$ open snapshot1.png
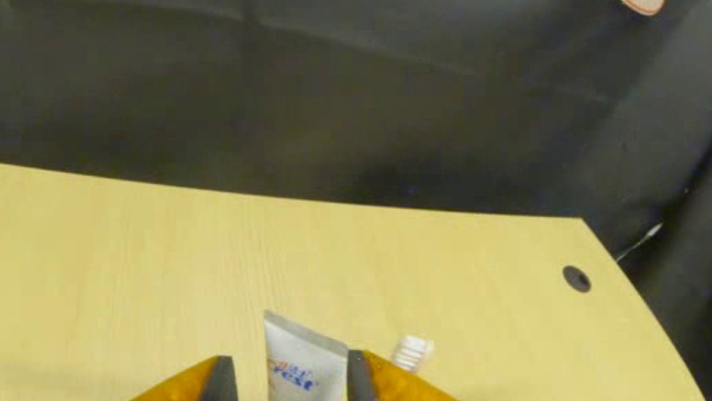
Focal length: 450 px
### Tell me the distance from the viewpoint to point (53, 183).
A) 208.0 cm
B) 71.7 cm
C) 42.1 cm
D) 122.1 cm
C) 42.1 cm

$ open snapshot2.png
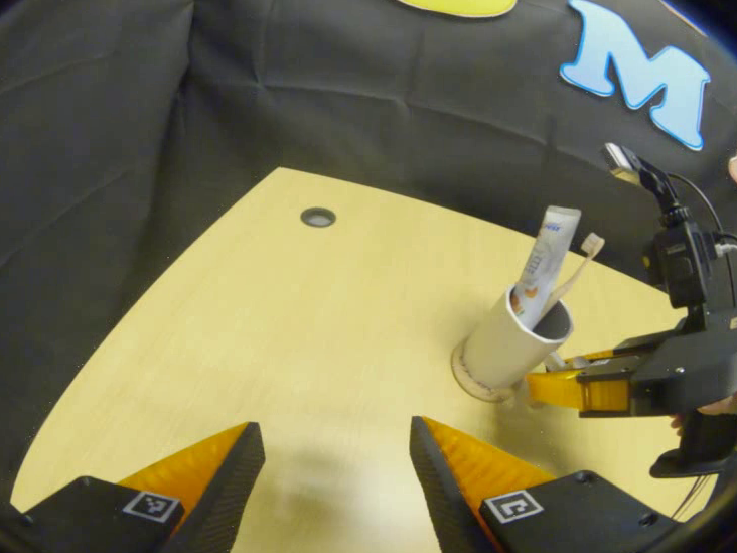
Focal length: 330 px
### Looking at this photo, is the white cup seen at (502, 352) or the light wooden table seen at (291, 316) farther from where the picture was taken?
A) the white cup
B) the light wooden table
B) the light wooden table

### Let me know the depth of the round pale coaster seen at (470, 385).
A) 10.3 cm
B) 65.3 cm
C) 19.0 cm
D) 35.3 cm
D) 35.3 cm

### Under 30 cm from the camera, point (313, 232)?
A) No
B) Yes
A) No

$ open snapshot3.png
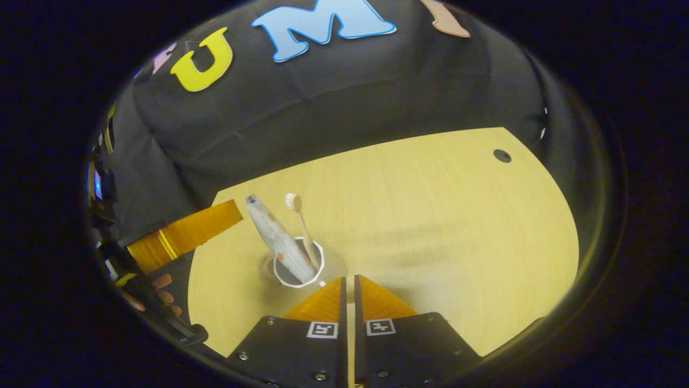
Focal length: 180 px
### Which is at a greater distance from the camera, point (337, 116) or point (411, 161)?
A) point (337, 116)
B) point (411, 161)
A) point (337, 116)

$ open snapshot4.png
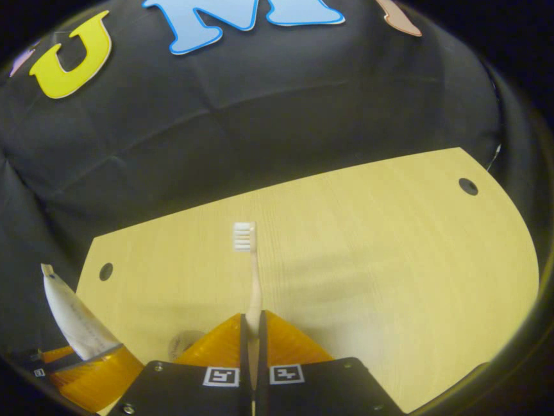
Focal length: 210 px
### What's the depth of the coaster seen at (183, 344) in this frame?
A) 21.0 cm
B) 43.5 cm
A) 21.0 cm

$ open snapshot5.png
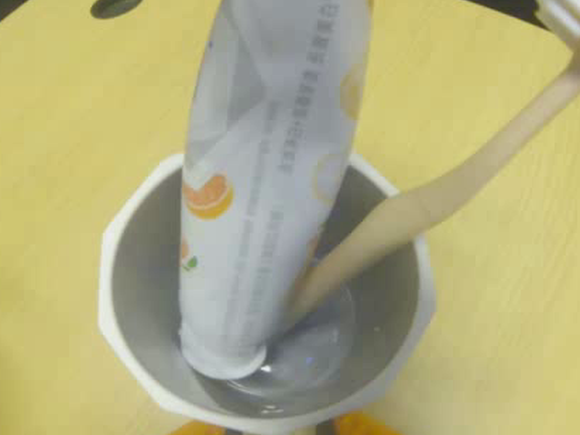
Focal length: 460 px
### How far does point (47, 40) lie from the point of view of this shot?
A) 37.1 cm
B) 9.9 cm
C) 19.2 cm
A) 37.1 cm

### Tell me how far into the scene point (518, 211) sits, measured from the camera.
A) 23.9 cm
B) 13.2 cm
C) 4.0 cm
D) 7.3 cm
A) 23.9 cm

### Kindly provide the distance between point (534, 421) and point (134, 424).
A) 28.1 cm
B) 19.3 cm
B) 19.3 cm

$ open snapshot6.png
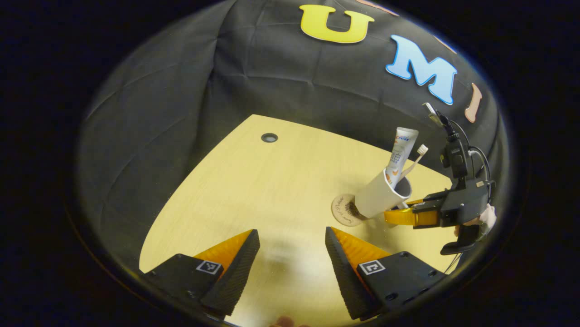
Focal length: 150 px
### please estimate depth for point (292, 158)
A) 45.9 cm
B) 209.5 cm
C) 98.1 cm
A) 45.9 cm

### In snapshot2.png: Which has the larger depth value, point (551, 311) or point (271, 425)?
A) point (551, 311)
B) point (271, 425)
A) point (551, 311)

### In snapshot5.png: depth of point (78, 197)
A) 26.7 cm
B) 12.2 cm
A) 26.7 cm

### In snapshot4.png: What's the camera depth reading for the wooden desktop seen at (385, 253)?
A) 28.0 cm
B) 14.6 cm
A) 28.0 cm

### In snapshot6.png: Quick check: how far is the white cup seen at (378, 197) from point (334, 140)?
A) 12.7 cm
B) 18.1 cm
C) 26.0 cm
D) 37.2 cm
D) 37.2 cm

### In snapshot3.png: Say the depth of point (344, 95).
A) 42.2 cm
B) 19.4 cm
A) 42.2 cm

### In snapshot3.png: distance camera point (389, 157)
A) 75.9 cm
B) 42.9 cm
B) 42.9 cm

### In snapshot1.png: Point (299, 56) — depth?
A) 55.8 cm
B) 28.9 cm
A) 55.8 cm

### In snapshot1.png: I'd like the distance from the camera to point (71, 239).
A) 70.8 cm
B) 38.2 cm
B) 38.2 cm

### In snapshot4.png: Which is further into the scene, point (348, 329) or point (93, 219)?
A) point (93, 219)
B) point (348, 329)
A) point (93, 219)

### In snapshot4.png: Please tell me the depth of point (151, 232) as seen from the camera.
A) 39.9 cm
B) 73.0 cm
A) 39.9 cm

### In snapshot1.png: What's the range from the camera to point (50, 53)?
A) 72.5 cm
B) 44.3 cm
B) 44.3 cm

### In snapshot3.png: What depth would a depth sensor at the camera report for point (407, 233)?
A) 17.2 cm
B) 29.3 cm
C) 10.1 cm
B) 29.3 cm

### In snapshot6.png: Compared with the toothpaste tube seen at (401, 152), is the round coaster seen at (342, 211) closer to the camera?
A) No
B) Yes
A) No

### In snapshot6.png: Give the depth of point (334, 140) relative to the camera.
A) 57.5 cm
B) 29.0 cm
A) 57.5 cm

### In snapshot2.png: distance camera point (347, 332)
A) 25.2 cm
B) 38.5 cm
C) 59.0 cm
B) 38.5 cm

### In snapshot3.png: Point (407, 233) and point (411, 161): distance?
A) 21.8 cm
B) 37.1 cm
A) 21.8 cm

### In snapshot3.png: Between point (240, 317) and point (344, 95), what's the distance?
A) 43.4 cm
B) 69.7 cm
B) 69.7 cm

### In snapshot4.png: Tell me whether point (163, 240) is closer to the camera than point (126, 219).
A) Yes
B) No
A) Yes

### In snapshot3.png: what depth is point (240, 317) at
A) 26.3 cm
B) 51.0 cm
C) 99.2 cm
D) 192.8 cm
A) 26.3 cm

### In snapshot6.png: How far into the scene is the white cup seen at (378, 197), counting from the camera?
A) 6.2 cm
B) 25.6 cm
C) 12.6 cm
B) 25.6 cm

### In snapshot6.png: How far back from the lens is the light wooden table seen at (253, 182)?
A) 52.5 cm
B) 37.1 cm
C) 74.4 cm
B) 37.1 cm

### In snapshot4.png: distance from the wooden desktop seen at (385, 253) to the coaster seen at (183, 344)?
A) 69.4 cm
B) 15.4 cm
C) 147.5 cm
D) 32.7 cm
D) 32.7 cm

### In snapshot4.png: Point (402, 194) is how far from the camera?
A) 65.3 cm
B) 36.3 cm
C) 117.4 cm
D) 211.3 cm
B) 36.3 cm

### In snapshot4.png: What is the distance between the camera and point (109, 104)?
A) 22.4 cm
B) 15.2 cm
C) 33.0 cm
C) 33.0 cm

